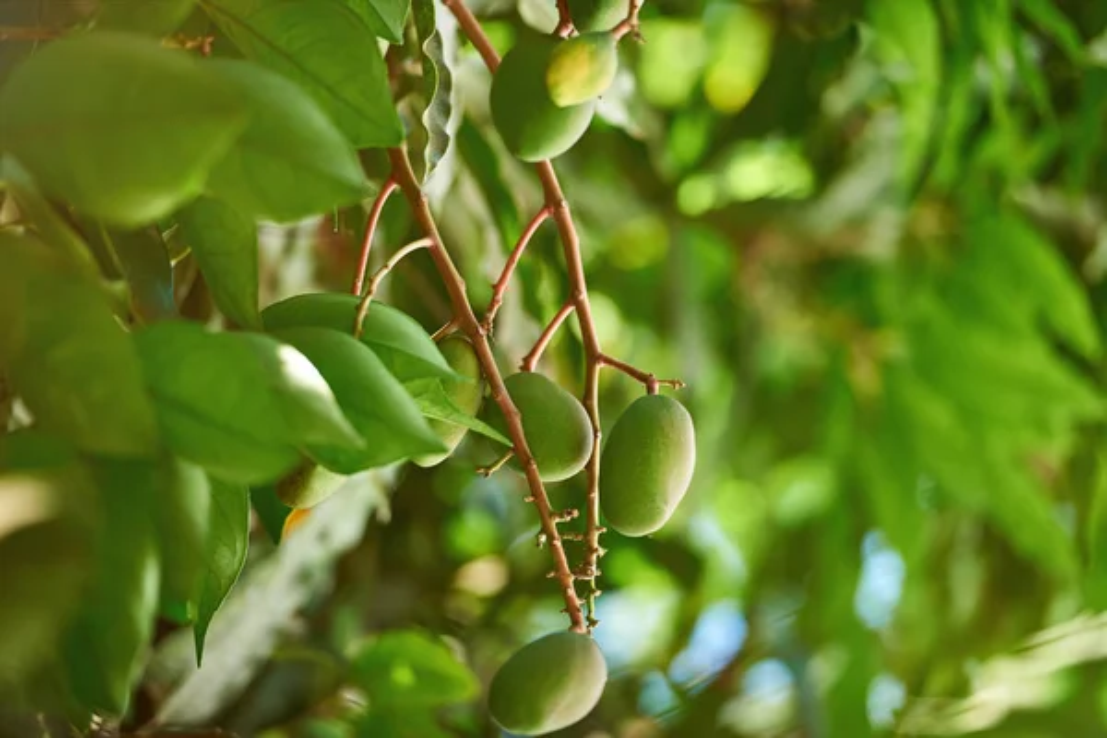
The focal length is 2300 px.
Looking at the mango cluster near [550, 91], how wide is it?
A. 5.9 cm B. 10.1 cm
A.
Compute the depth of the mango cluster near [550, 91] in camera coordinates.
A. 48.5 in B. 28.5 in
A.
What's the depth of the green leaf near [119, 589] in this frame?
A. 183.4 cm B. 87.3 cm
B.
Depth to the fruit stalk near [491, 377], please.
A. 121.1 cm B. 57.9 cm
A.
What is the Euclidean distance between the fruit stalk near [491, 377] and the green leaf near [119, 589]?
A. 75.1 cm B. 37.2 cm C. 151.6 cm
B.
